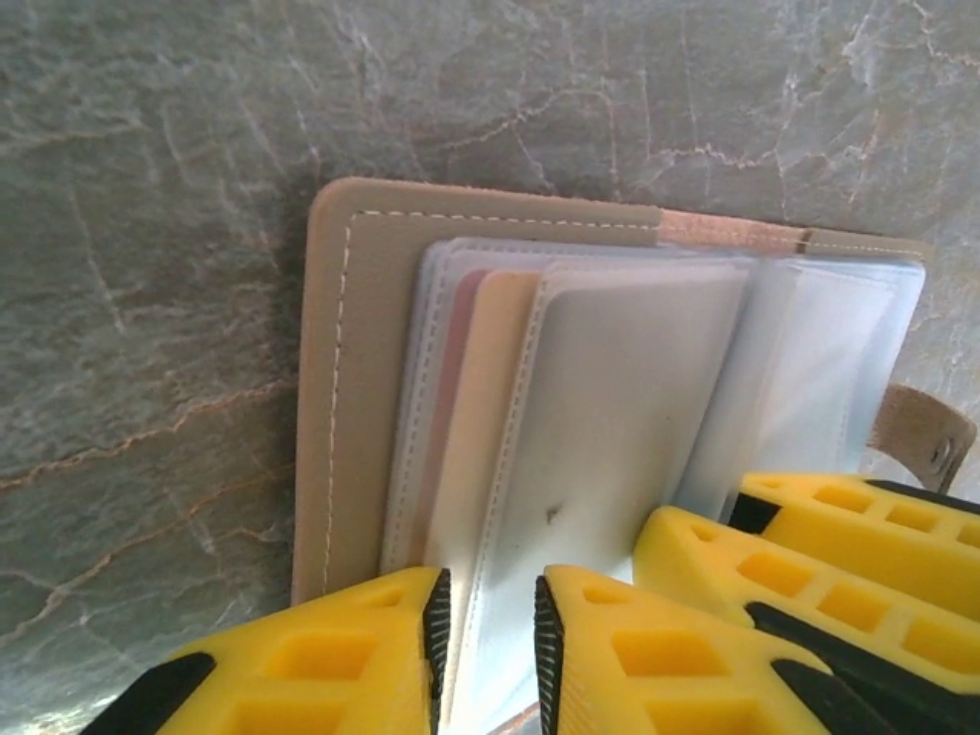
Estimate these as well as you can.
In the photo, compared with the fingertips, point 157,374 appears higher.
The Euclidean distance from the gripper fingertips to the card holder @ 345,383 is 0.042m.
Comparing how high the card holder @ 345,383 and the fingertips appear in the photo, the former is higher.
